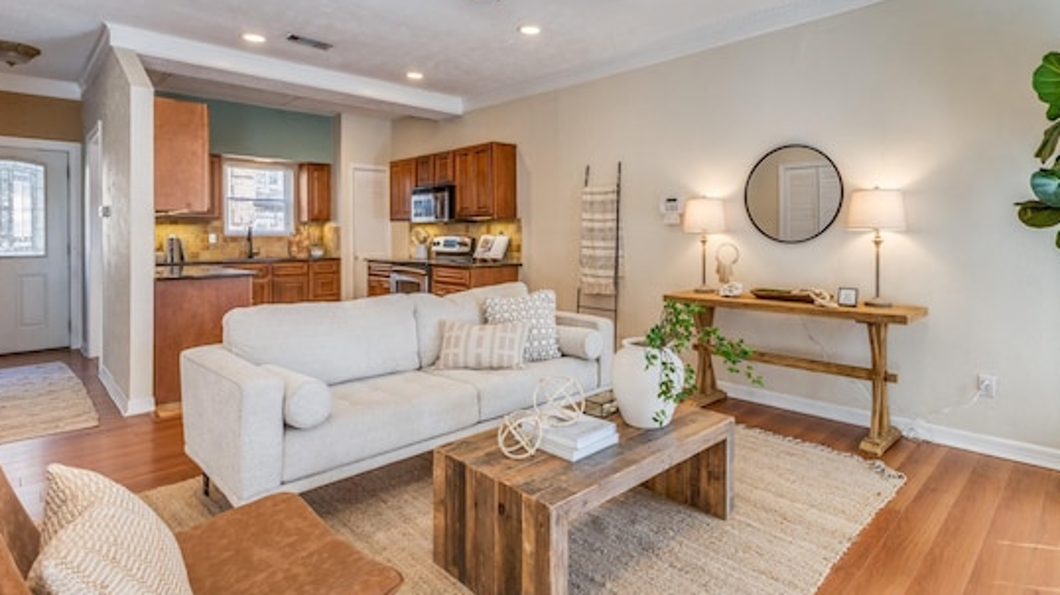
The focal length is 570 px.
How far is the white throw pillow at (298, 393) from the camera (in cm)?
230.1
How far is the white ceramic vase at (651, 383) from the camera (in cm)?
227.9
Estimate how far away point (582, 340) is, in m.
3.521
